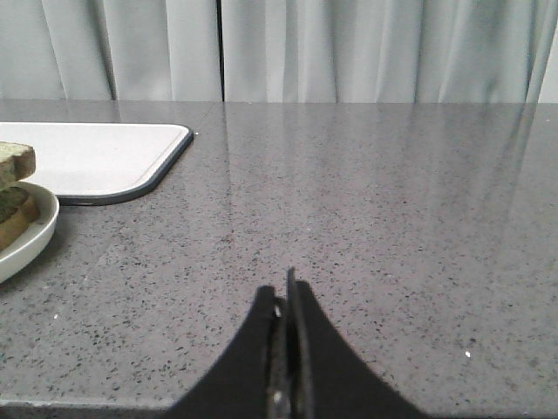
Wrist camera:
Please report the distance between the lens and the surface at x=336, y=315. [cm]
24.8 centimeters
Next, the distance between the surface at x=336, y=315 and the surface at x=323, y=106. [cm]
54.1 centimeters
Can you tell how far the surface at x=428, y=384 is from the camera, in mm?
205 millimeters
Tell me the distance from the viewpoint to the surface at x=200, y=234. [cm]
33.3 centimeters
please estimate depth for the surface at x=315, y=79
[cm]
73.3 centimeters
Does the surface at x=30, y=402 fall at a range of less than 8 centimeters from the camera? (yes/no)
No
